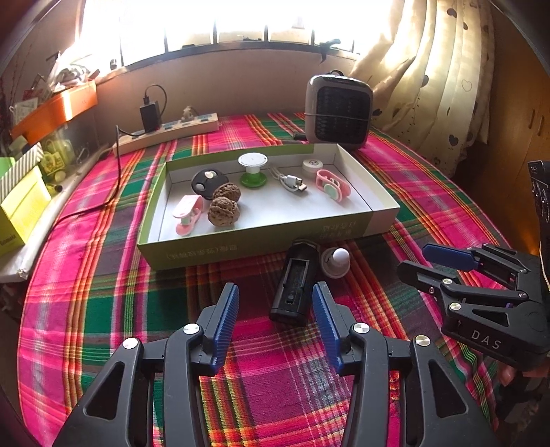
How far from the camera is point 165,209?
0.222m

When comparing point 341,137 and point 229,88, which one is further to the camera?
point 229,88

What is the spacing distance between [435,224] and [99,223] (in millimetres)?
446

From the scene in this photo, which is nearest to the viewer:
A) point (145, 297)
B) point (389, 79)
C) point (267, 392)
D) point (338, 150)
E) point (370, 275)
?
point (267, 392)

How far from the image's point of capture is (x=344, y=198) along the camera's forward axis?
0.243 m

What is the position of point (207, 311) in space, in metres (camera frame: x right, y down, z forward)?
(-0.032, 0.037, 0.093)

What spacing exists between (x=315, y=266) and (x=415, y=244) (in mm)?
133

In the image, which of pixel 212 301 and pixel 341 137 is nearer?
pixel 212 301

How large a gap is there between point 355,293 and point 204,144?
353 millimetres

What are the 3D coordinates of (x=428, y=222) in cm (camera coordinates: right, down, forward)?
(19.9, -1.4, 22.4)

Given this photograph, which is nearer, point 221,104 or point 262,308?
point 262,308

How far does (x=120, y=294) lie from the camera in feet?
0.484

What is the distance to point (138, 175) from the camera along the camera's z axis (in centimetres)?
28.5

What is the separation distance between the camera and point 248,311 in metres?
0.149

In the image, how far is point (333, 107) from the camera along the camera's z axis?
29.3 cm

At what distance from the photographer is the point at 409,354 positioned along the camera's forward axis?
0.202 ft

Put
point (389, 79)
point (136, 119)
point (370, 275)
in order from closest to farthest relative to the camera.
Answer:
point (370, 275)
point (389, 79)
point (136, 119)

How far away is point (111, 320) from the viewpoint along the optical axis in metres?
0.130

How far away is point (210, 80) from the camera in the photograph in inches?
17.63

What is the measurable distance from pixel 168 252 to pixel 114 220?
0.453 feet

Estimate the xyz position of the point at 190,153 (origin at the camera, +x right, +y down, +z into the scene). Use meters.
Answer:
(-0.145, -0.138, 0.325)

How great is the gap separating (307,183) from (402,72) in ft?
1.670

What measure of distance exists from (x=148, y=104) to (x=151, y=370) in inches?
19.16
